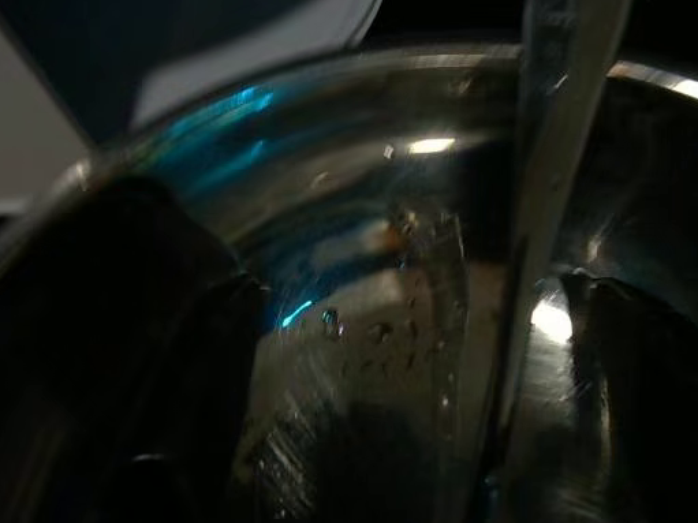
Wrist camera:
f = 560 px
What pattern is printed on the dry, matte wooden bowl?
None; the bowl is shiny metal and wet
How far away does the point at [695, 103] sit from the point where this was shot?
92mm.
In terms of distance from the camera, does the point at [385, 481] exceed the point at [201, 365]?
Yep.
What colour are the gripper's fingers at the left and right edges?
Black
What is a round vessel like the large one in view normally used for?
Holding or mixing food
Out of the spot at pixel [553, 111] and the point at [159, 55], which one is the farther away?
The point at [159, 55].
